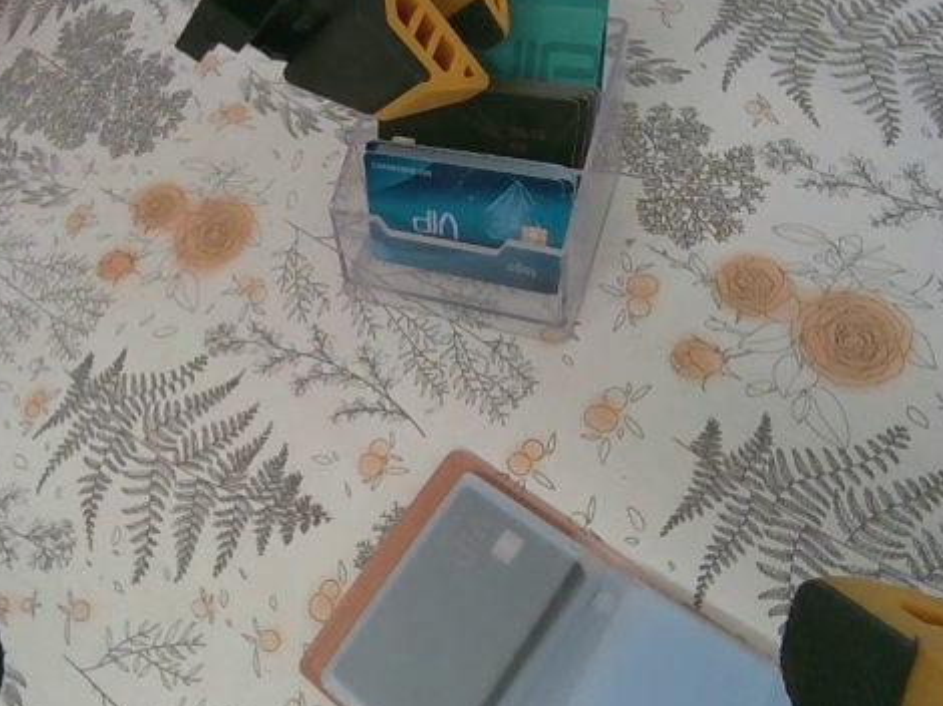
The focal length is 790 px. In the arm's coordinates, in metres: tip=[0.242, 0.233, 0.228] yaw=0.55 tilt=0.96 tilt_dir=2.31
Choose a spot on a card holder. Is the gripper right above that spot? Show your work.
Card holder: pixel (546, 674)
Where the gripper would land: (551, 695)
Error right in the picture: about -0.002 m
Error up in the picture: about 0.007 m
Picture right, in the arm's axes = (cos(yaw), sin(yaw)) = (cos(0.55), sin(0.55)) = (0.853, 0.523)
Picture up, in the arm's axes = (-sin(yaw), cos(yaw)) = (-0.523, 0.853)
Move = error right * picture right + error up * picture up = -0.002 * (0.853, 0.523) + 0.007 * (-0.523, 0.853) = (-0.005, 0.005) m
Target = tip + move = (0.242, 0.233) + (-0.005, 0.005) = (0.237, 0.238) m
Length of the move = sqrt((-0.005)^2 + 0.005^2) = 0.007 m
Lined up (within 0.02 m)? 0.007 < 0.02, so yes
